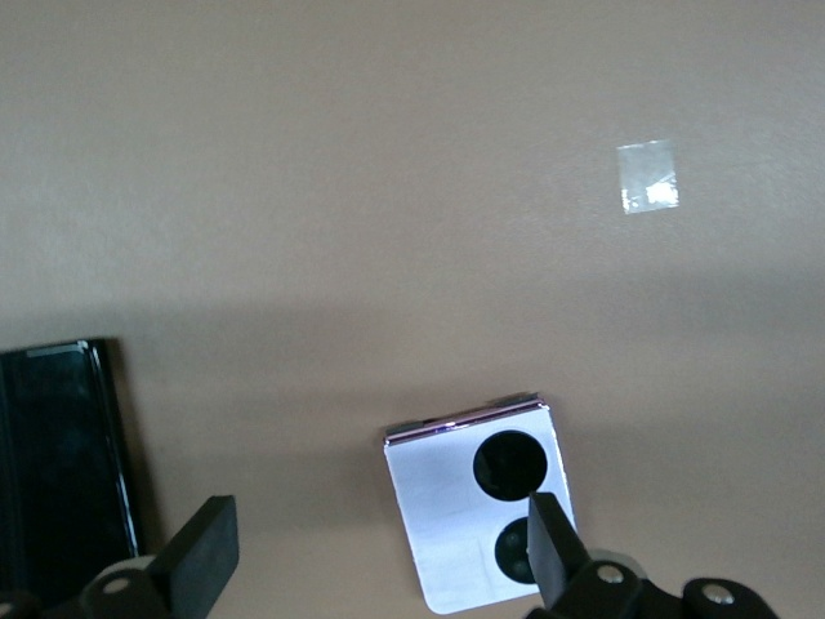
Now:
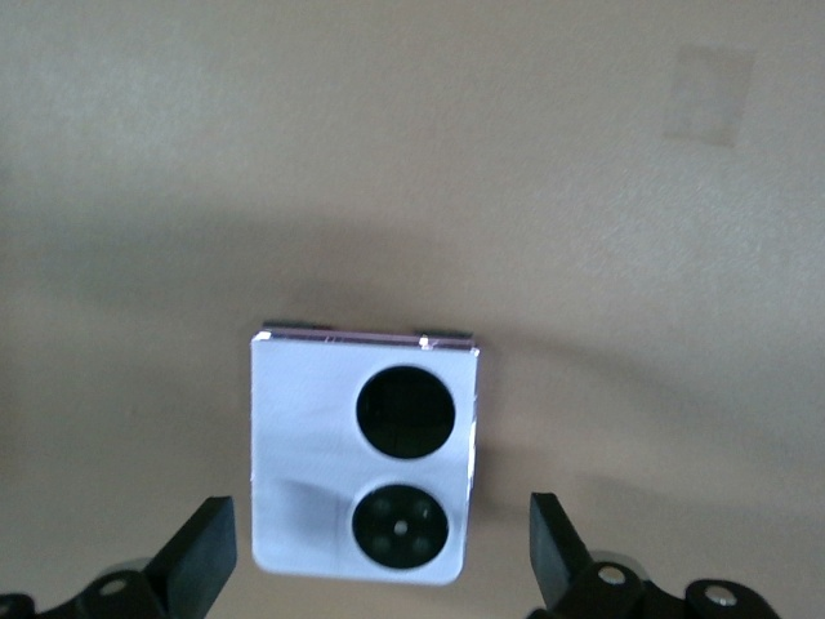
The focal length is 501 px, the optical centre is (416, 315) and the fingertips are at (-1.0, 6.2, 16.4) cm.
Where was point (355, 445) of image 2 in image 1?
[480, 500]
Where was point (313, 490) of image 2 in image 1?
[459, 543]
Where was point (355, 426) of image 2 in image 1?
[476, 486]
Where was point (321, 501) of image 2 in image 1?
[467, 549]
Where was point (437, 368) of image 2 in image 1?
[523, 426]
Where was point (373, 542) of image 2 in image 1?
[514, 567]
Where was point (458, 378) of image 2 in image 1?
[540, 429]
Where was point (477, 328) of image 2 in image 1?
[538, 386]
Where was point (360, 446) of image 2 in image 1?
[484, 500]
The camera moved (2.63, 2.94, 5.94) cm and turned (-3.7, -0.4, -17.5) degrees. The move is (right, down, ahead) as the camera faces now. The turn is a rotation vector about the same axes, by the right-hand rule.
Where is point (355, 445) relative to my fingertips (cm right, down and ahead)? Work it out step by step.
In image 1: (480, 500)
Lens distortion: small
Corrected for the turn = (480, 500) rotated by (3.7, 0.4, 17.5) degrees = (430, 475)
Shift in x = 430 - 355 = 75 px
Pixels from centre = 430 - 416 = 14 px
Depth = (focal length * move right - pixels from centre * move ahead) / shift = (501 * 2.63 - 14 * 5.94) / 75 = (1317.63 - 83.16) / 75 = 1234.47 / 75 = 16.5 cm
Right of the camera = (x - centre x) * depth / focal length = (355 - 416) * 16.5 / 501 = -2.0 cm
Down from the camera = (y - centre y) * depth / focal length = (445 - 315) * 16.5 / 501 = 4.3 cm
Offset = (right, down, depth) - fingertips = (-2.0, 4.3, 16.5) - (-1.0, 6.2, 16.4) = (-1.0, -1.9, 0.1) cm
Would closing now pinch that exact spot? no
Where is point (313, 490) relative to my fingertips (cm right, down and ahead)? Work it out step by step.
In image 1: (459, 543)
Lens distortion: small
Corrected for the turn = (459, 543) rotated by (3.7, 0.4, 17.5) degrees = (397, 508)
Shift in x = 397 - 313 = 84 px
Pixels from centre = 397 - 416 = -19 px
Depth = (focal length * move right - pixels from centre * move ahead) / shift = (501 * 2.63 - (-19) * 5.94) / 84 = (1317.63 - (-112.86)) / 84 = 1430.49 / 84 = 17.0 cm
Right of the camera = (x - centre x) * depth / focal length = (313 - 416) * 17.0 / 501 = -3.5 cm
Down from the camera = (y - centre y) * depth / focal length = (490 - 315) * 17.0 / 501 = 5.9 cm
Offset = (right, down, depth) - fingertips = (-3.5, 5.9, 17.0) - (-1.0, 6.2, 16.4) = (-2.5, -0.3, 0.6) cm
Would closing now pinch that exact spot? maybe
